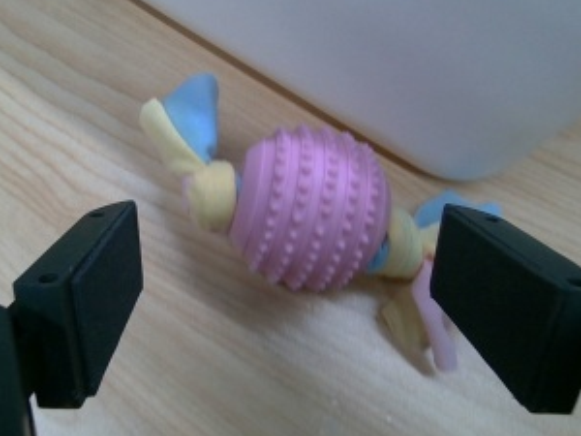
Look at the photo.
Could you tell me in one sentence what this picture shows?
A pink, studded toy with knotted blue, yellow and pink fabric ends lies on a light wood-grain surface between two black gripper jaws, with a pale container behind it.
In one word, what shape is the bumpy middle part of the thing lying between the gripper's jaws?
Round
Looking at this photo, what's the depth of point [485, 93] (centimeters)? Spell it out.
Fourteen centimetres.
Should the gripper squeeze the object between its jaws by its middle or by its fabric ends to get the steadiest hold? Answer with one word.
Middle
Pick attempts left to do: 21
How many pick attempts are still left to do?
21 pick attempts
